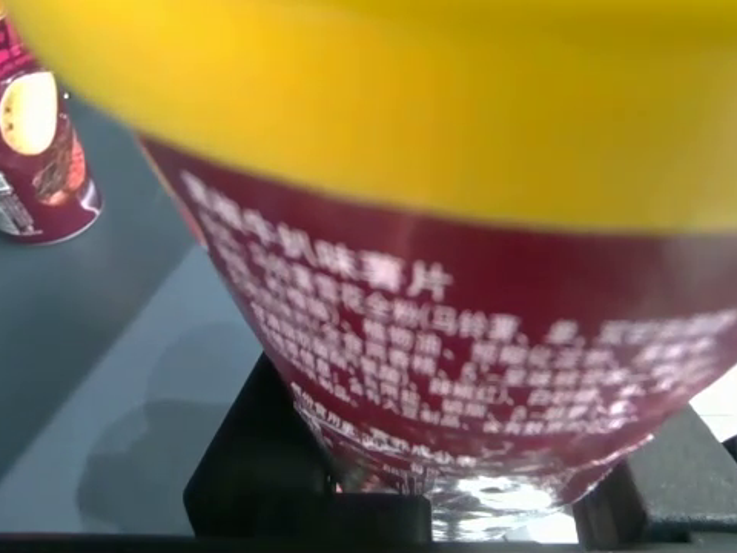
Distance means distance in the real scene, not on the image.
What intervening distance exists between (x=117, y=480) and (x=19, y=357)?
0.094 m

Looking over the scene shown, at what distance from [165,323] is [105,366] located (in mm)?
40

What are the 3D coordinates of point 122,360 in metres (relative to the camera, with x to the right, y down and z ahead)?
(-0.140, 0.048, 0.295)

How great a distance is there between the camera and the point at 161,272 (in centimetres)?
33.9

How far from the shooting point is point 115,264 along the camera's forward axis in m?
0.337

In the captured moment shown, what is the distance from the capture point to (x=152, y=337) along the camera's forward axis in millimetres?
306

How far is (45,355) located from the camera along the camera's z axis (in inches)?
11.41

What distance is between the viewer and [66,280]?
324 mm

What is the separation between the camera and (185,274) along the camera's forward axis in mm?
340

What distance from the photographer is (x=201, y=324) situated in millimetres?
317

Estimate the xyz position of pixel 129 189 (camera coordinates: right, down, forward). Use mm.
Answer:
(-176, -64, 385)

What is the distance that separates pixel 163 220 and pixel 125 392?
5.34 inches

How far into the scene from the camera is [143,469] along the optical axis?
0.850 feet

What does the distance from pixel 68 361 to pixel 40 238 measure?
92mm

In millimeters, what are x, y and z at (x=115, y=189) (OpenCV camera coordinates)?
(-186, -64, 383)

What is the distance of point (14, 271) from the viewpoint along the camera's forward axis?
32.3 centimetres
